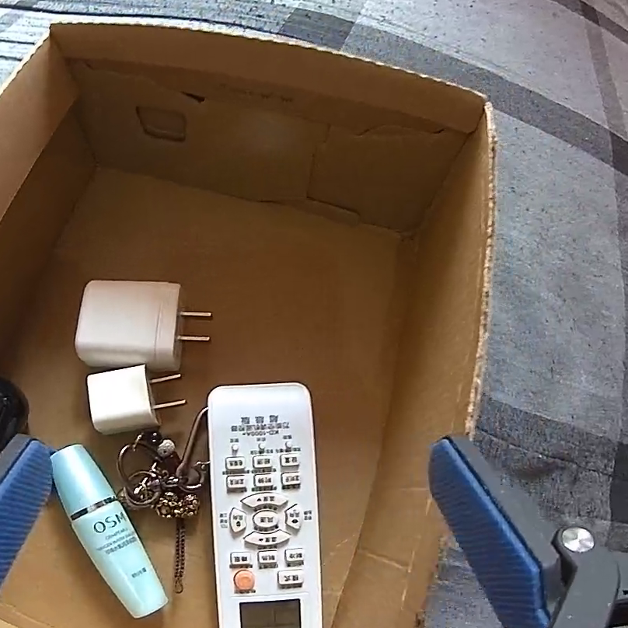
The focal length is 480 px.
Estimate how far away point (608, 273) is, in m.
0.276
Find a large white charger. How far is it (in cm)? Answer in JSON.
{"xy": [131, 324], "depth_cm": 22.6}
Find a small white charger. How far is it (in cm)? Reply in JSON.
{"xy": [119, 400], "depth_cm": 21.3}
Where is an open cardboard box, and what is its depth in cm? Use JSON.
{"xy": [476, 270], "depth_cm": 15.3}
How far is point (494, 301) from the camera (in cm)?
26.8
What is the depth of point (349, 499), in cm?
21.7
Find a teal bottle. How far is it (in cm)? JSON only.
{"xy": [108, 528], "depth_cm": 18.9}
